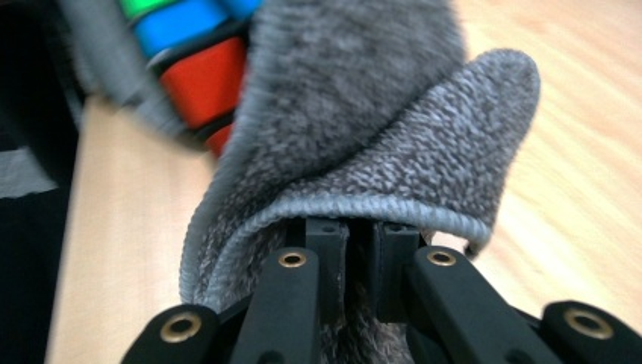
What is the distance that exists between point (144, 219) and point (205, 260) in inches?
4.60

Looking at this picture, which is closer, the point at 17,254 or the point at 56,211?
the point at 17,254

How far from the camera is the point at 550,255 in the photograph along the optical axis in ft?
0.581

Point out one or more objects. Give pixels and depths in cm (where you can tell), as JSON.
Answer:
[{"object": "cloth", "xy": [394, 120], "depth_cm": 8.7}, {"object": "cube", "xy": [193, 69]}]

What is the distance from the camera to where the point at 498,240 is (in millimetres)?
182

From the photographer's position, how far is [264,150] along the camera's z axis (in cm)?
7.5

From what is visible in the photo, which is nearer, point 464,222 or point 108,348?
point 464,222

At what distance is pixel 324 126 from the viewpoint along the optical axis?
0.078m

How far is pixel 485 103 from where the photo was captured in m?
0.087

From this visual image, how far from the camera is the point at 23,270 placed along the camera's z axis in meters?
0.193

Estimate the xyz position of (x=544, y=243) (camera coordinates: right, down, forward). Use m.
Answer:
(0.125, 0.034, 0.182)

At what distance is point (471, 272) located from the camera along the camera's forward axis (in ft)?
0.211

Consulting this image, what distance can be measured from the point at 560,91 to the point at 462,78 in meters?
0.244

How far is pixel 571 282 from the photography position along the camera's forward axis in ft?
0.550

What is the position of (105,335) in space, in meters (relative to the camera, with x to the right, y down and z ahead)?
(-0.098, 0.071, 0.149)

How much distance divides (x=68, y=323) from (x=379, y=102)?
0.172 metres

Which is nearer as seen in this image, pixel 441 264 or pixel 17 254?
pixel 441 264

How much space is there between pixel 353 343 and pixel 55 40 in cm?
38.2
